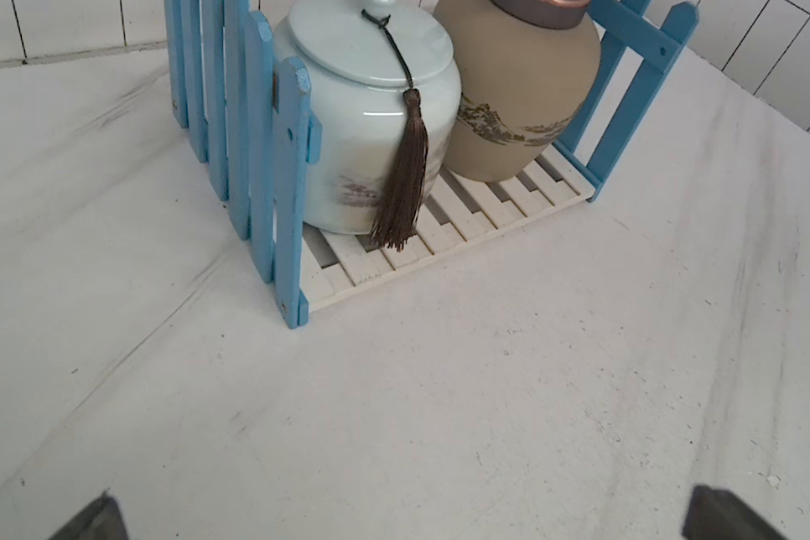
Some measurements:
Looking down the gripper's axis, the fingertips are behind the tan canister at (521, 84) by 28.7 centimeters.
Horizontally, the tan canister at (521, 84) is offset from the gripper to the right.
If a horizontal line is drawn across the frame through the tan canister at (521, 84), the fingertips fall below it.
